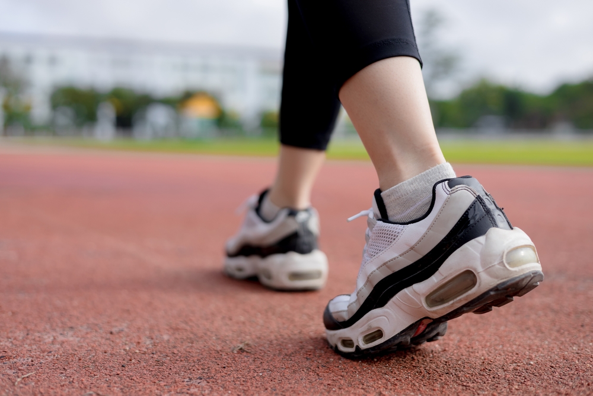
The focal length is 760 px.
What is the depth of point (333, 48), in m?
0.858
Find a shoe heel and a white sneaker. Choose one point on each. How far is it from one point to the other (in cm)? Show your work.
Shoe heel: at (294, 271), depth: about 124.0 cm
White sneaker: at (432, 271), depth: about 82.6 cm
Difference in the image plane: about 15.5 cm
Depth difference = 124.0 - 82.6 = 41.4 cm
Straight-line distance = sqrt(difference in the image plane^2 + depth difference^2) = sqrt(15.5^2 + 41.4^2) = 44.2 cm
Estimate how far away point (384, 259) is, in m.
0.863
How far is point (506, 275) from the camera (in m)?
0.781
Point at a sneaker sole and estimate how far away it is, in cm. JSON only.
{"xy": [447, 295], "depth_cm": 81.4}
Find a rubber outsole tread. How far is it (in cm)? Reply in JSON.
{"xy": [440, 322], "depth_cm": 84.6}
